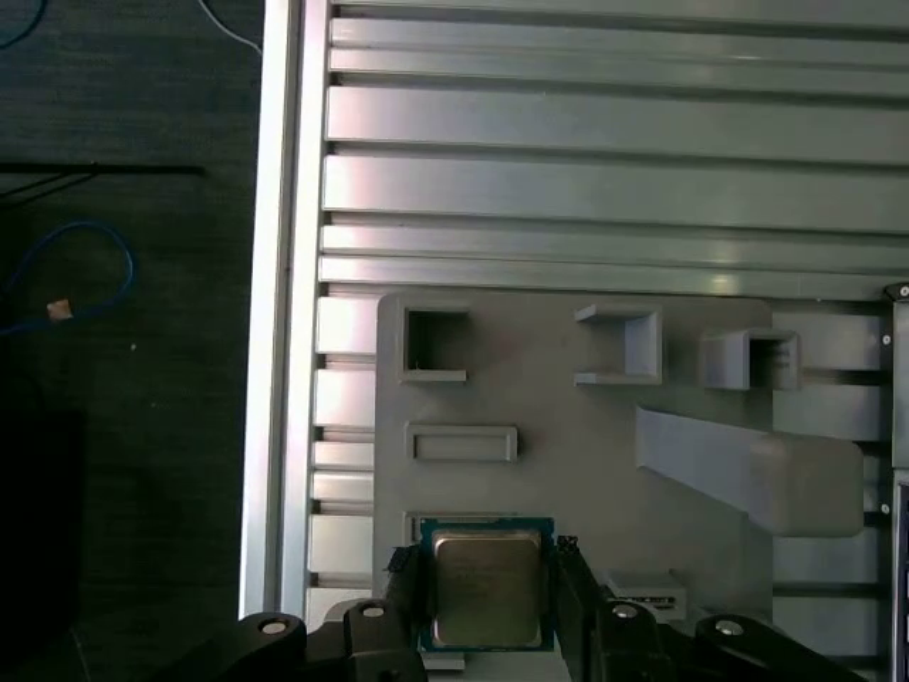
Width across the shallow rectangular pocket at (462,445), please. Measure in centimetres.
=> 1.9 centimetres
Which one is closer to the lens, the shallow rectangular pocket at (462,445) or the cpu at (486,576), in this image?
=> The cpu
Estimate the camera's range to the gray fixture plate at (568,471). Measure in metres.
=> 0.304 metres
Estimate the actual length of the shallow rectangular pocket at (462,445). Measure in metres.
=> 0.058 metres
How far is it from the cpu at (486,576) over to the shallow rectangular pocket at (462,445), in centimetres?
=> 14.6 centimetres
